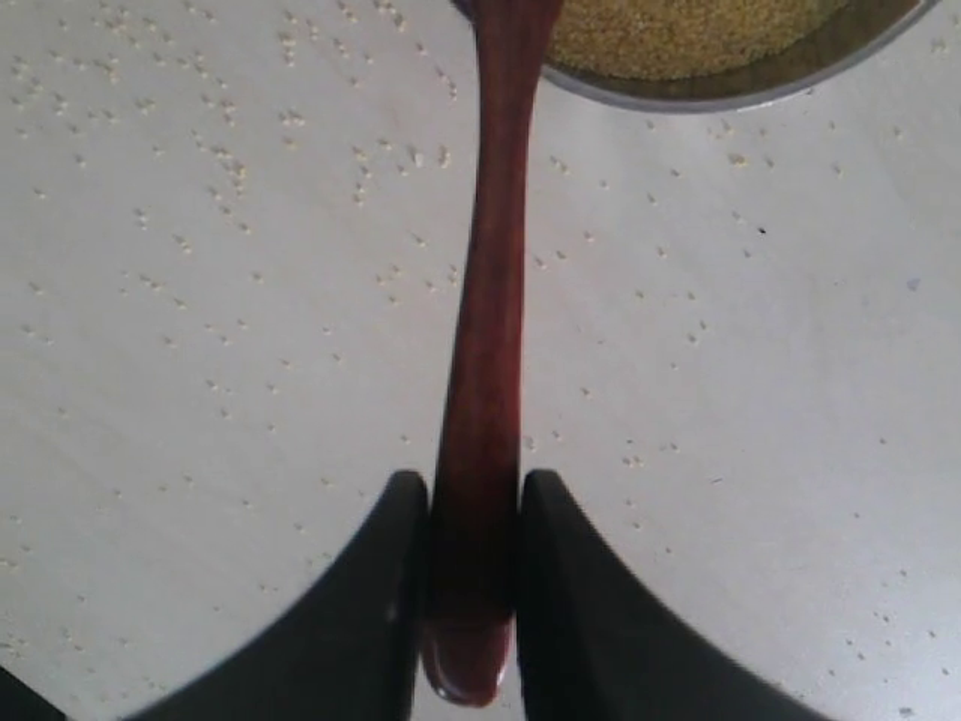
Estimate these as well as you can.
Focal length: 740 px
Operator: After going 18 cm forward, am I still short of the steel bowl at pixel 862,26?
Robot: No
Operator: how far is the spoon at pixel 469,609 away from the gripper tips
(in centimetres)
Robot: 1.8 cm
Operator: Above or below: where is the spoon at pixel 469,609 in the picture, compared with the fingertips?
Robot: Below
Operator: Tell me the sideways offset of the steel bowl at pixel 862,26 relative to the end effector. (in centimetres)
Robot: Right: 8.7 cm
